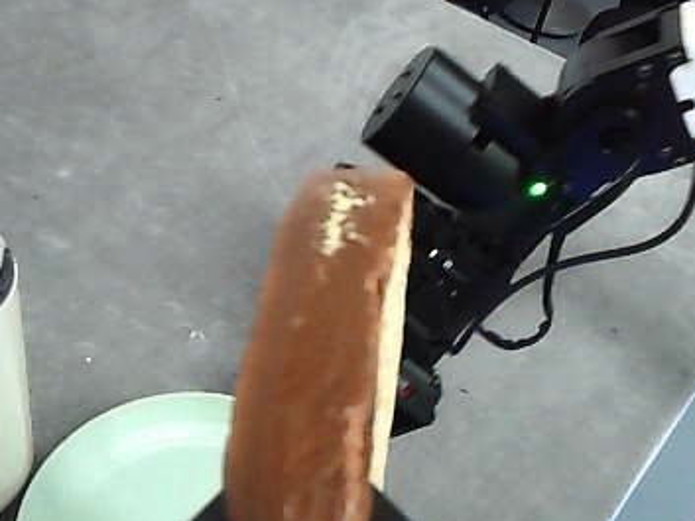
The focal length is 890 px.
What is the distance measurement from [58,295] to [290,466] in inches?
23.35

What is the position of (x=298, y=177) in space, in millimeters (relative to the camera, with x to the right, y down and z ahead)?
(-45, -75, 811)

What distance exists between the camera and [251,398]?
0.327ft

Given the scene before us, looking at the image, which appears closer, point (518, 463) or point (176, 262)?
point (518, 463)

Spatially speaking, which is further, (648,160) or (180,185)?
(180,185)

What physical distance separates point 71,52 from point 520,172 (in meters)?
0.60

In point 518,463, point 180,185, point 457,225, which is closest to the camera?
point 457,225

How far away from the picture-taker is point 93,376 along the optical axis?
60.2cm

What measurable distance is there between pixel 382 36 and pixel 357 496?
3.222 ft

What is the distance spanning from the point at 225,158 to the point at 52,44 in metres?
0.24

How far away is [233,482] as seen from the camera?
10.0 centimetres

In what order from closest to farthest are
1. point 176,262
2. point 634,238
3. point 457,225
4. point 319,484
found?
1. point 319,484
2. point 457,225
3. point 176,262
4. point 634,238

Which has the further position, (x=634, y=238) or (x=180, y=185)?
(x=634, y=238)

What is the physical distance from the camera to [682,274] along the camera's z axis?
2.636ft

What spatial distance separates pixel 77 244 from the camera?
2.282 feet

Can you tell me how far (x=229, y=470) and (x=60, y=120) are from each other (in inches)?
30.21

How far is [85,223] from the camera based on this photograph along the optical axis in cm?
71.5

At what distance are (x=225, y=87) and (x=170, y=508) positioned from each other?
491 mm

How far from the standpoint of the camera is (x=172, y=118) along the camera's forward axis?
2.772 ft

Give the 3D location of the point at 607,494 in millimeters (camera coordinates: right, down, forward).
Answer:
(175, 159, 609)

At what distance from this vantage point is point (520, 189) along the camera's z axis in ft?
1.51

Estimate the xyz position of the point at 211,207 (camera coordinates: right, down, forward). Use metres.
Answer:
(-0.116, -0.045, 0.758)

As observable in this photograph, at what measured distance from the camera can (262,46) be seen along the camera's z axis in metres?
0.97
